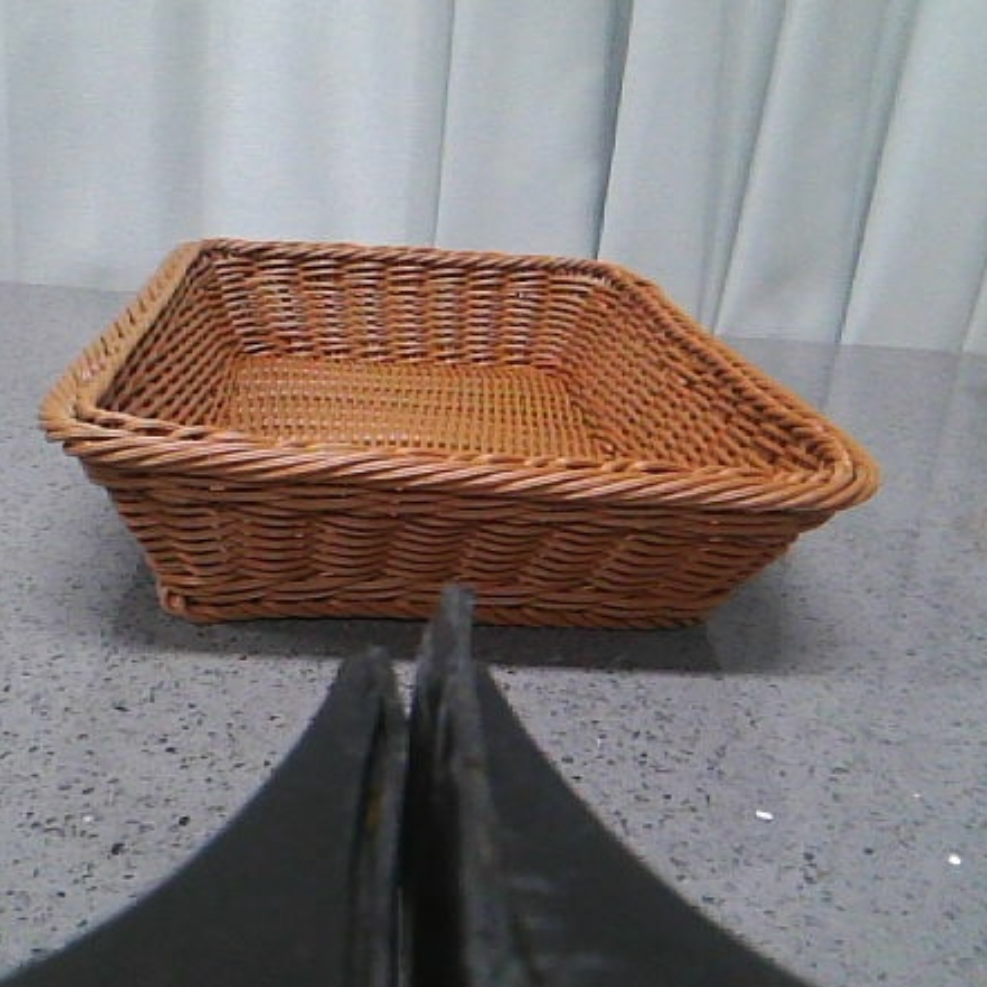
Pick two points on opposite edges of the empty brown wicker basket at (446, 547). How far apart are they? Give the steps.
Actual size ≈ 23.9 cm
Edges: (41, 426), (853, 440)
Apparent size = sqrt((853 - 41)^2 + (440 - 426)^2) = 812 px
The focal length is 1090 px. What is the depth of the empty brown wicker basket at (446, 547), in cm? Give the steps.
Distance = focal length * actual size / apparent size = 1090 * 23.9 / 812 = 32.1 cm
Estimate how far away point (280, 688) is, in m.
0.304
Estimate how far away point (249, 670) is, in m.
0.313
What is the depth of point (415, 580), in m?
0.326
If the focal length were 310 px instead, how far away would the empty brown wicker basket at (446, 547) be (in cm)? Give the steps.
Distance = focal length * actual size / apparent size = 310 * 23.9 / 812 = 9.1 cm
